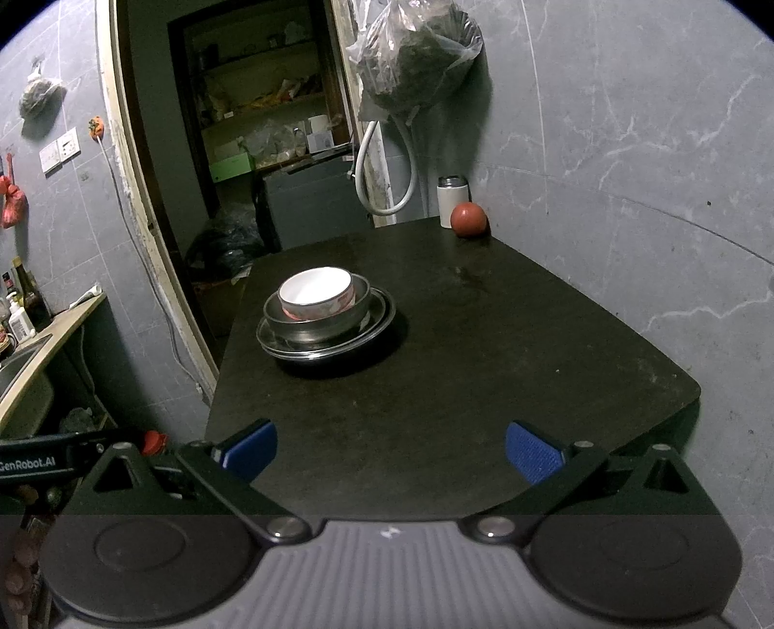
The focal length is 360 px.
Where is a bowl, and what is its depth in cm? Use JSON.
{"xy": [315, 293], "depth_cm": 39.1}
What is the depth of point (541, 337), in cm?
37.4
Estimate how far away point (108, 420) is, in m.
0.979
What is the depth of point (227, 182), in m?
1.918
